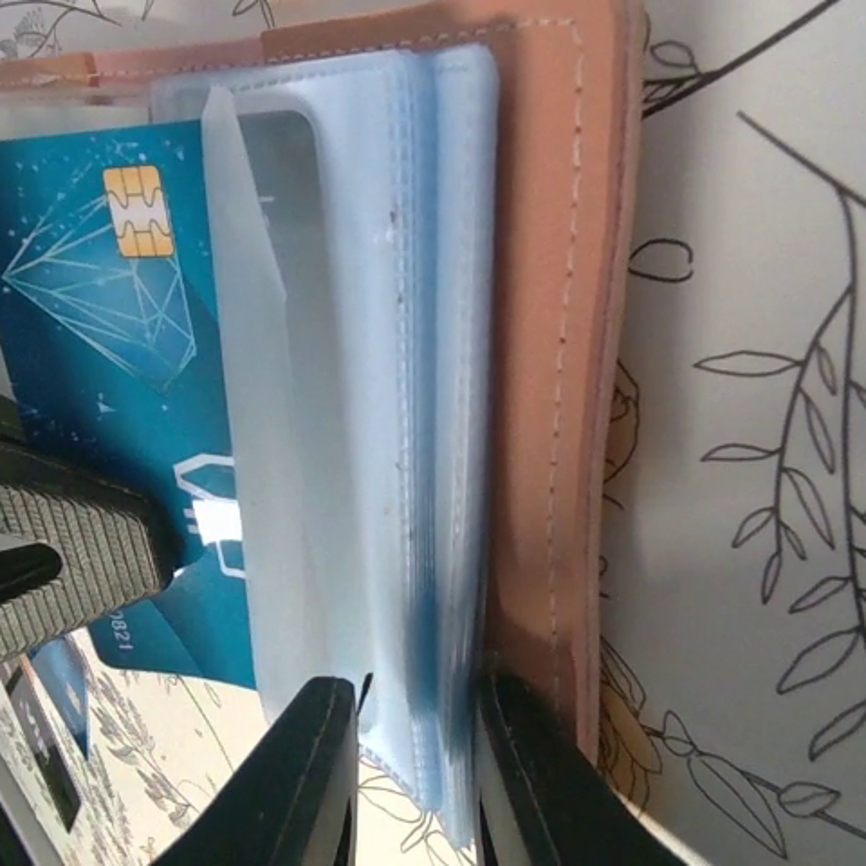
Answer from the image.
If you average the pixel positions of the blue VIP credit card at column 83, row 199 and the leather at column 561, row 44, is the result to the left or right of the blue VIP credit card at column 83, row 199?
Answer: Right.
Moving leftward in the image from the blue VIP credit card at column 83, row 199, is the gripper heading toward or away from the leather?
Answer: Away from.
